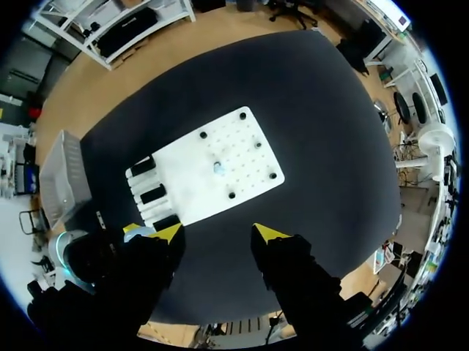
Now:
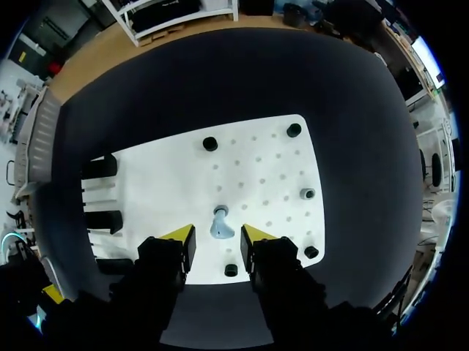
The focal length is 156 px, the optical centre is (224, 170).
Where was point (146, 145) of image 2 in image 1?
[169, 145]
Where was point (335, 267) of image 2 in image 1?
[299, 187]
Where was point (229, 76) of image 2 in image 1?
[202, 95]
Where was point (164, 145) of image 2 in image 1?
[179, 142]
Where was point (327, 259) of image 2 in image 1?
[289, 181]
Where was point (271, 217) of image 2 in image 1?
[242, 162]
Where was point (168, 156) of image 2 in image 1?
[183, 147]
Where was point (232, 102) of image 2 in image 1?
[208, 110]
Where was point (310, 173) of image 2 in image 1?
[257, 135]
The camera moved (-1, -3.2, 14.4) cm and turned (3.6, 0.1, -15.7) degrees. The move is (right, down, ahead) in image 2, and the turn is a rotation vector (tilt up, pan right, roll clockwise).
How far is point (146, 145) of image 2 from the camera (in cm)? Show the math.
In image 1: (169, 145)
Lens distortion: too large to triangulate
Estimated depth ≈ 15.2 cm
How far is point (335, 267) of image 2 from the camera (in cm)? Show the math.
In image 1: (299, 187)
Lens distortion: too large to triangulate
Estimated depth ≈ 12.3 cm
